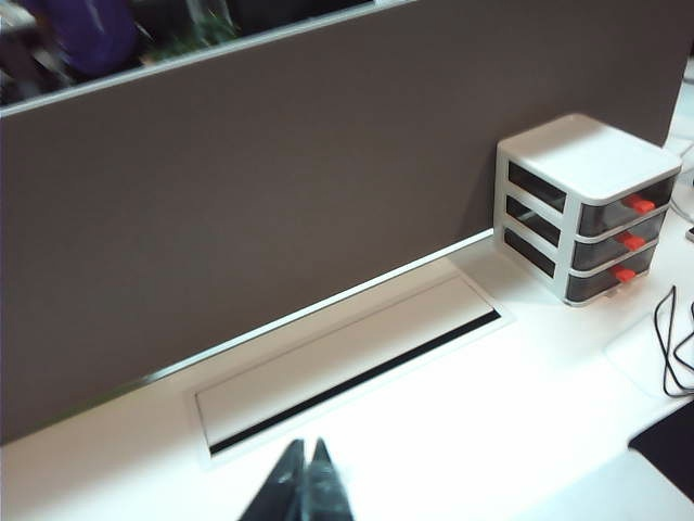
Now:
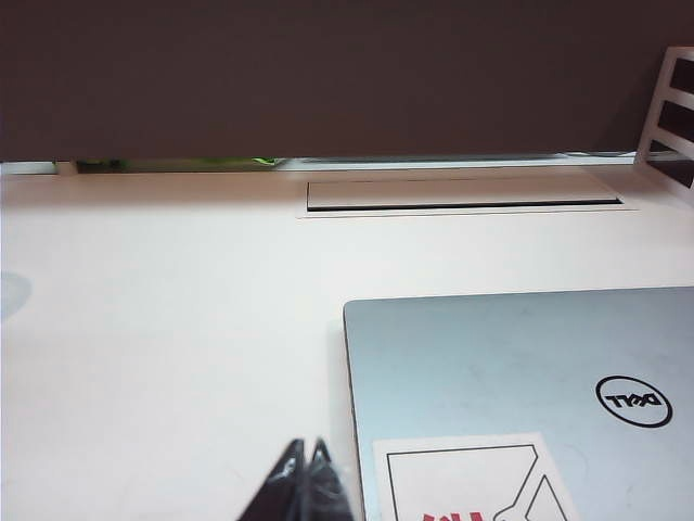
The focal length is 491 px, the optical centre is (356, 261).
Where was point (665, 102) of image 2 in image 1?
[508, 196]
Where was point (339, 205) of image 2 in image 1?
[241, 428]
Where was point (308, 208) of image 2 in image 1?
[210, 449]
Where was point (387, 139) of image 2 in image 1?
[261, 311]
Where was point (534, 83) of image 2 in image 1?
[386, 215]
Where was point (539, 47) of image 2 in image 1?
[382, 188]
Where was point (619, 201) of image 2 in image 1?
[497, 313]
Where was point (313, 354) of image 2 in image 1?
out of view
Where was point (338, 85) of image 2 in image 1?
[191, 292]
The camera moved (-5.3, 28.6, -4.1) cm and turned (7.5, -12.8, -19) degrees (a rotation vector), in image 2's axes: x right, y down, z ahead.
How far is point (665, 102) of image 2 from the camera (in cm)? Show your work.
In image 1: (508, 196)
Lens distortion: small
With the camera's turn undone = (508, 196) rotated by (-7.5, 12.8, 19) degrees = (641, 334)
Disparity in y = 334 − 102 = 232 px
Pixels from centre = 334 − 261 = 73 px
Depth = (focal length × move down − pixels from centre × move ahead) ÷ disparity = (491 × 28.6 − 73 × (-4.1)) ÷ 232 = (14042.6 − (-299.3)) ÷ 232 = 14341.9 ÷ 232 = 61.8 cm
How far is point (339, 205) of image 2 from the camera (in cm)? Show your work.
In image 1: (241, 428)
Lens distortion: small
With the camera's turn undone = (241, 428) rotated by (-7.5, 12.8, 19) degrees = (289, 464)
Disparity in y = 464 − 205 = 259 px
Pixels from centre = 464 − 261 = 203 px
Depth = (focal length × move down − pixels from centre × move ahead) ÷ disparity = (491 × 28.6 − 203 × (-4.1)) ÷ 259 = (14042.6 − (-832.3)) ÷ 259 = 14874.9 ÷ 259 = 57.4 cm
